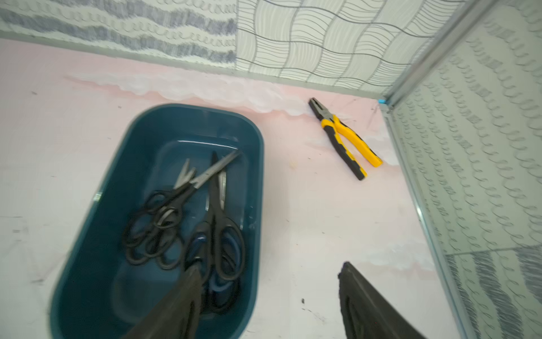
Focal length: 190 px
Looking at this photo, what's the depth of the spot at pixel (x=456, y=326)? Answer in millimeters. 256 mm or so.
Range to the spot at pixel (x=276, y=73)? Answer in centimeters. It's about 43.0 cm away.
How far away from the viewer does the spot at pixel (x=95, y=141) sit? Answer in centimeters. It's roughly 27.8 cm from the lens.
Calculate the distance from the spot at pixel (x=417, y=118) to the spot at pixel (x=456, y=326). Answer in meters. Somewhere around 0.354 m.
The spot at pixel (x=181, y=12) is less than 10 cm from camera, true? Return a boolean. False
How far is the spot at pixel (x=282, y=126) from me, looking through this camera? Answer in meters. It's about 0.355 m away.
